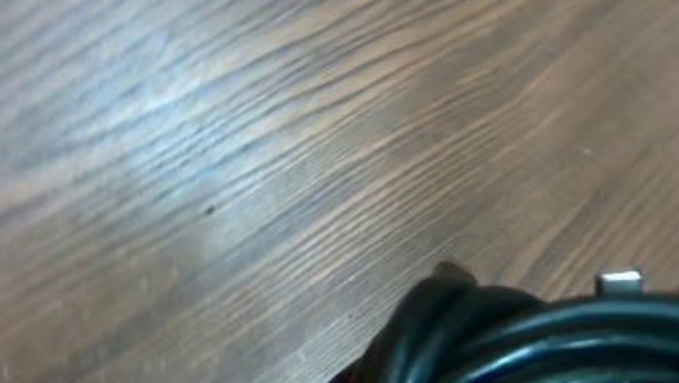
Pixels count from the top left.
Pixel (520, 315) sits 88 mm from the camera.
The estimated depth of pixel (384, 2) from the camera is 278 mm.
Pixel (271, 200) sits 256 mm from the camera.
